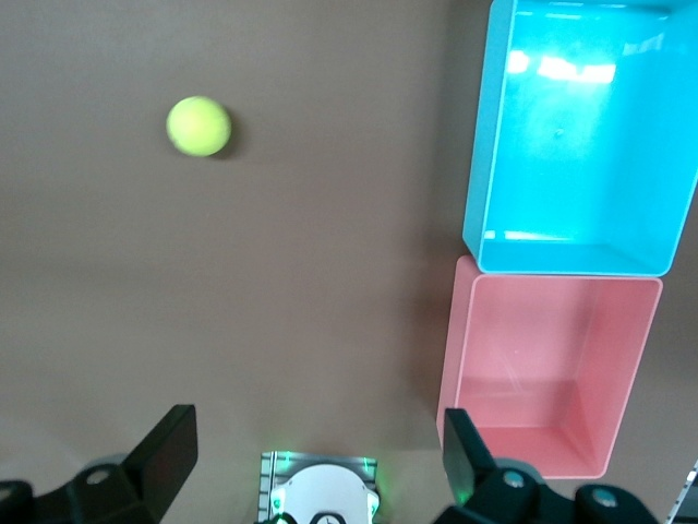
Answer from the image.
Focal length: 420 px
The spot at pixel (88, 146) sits 20.9 inches from the camera.
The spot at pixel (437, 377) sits 26.1 inches from the camera.
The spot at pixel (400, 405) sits 26.6 inches from the camera.
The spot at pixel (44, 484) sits 27.3 inches from the camera.
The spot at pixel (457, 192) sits 22.5 inches from the camera.
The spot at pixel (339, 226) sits 22.8 inches from the camera.
